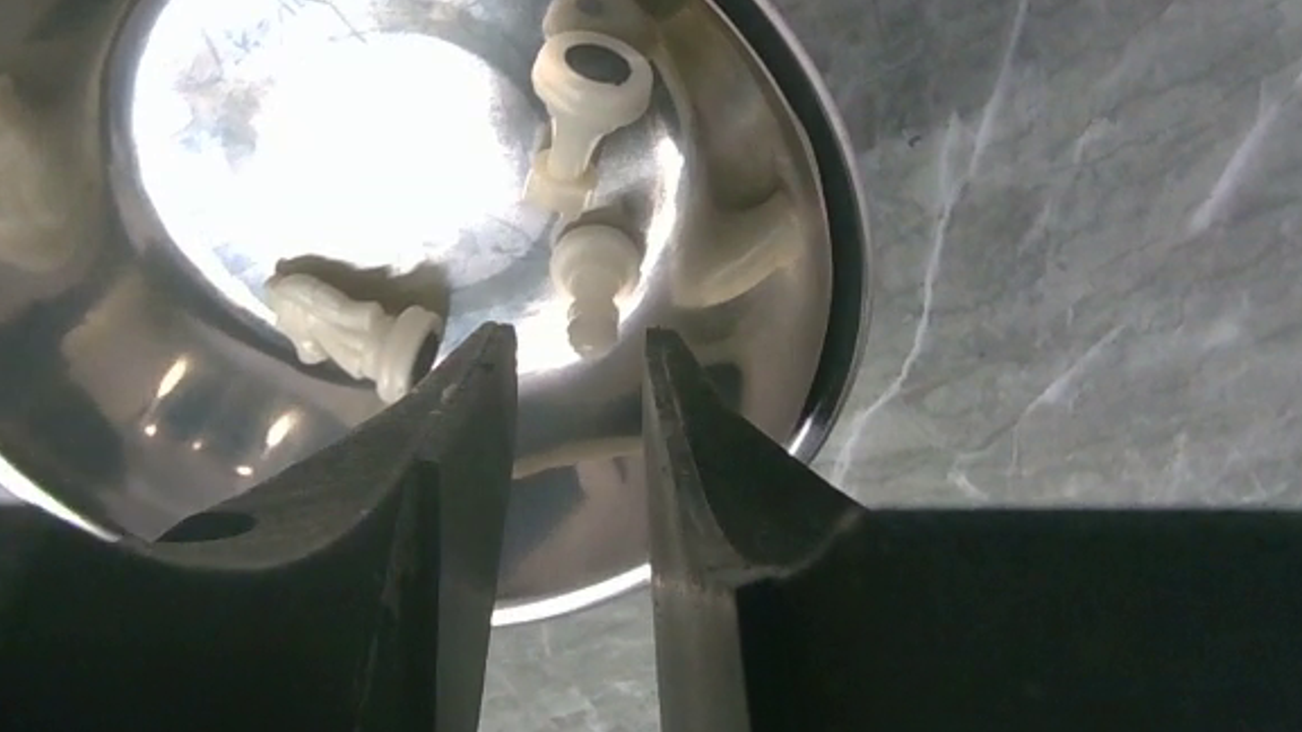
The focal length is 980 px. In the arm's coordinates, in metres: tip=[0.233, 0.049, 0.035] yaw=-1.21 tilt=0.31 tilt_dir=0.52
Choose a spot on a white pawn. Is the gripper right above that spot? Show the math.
White pawn: at (597, 258)
Spot straight below the gripper: (579, 304)
Error right in the image ~ 0.002 m
Error up in the image ~ 0.003 m
Image right, in the arm's axes = (cos(yaw), sin(yaw)) = (cos(-1.21), sin(-1.21)) = (0.353, -0.936)
Image up, in the arm's axes = (-sin(yaw), cos(yaw)) = (0.936, 0.353)
Move = error right * image right + error up * image up = 0.002 * (0.353, -0.936) + 0.003 * (0.936, 0.353) = (0.004, -0.001) m
New position = tip + move = (0.233, 0.049) + (0.004, -0.001) = (0.237, 0.048) m
Length of the move = sqrt(0.004**2 + (-0.001)**2) = 0.004 m
Lined up (within 0.02 m)? 0.004 < 0.02, so yes
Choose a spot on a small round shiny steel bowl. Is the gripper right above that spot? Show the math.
Small round shiny steel bowl: at (191, 5)
Spot straight below the gripper: (579, 304)
Error right in the image ~ -0.060 m
Error up in the image ~ 0.044 m
Image right, in the arm's axes = (cos(yaw), sin(yaw)) = (cos(-1.21), sin(-1.21)) = (0.353, -0.936)
Image up, in the arm's axes = (-sin(yaw), cos(yaw)) = (0.936, 0.353)
Move = error right * image right + error up * image up = -0.060 * (0.353, -0.936) + 0.044 * (0.936, 0.353) = (0.020, 0.072) m
New position = tip + move = (0.233, 0.049) + (0.020, 0.072) = (0.253, 0.121) m
Length of the move = sqrt(0.020**2 + 0.072**2) = 0.075 m
Lined up (within 0.02 m)? 0.075 >= 0.02, so no
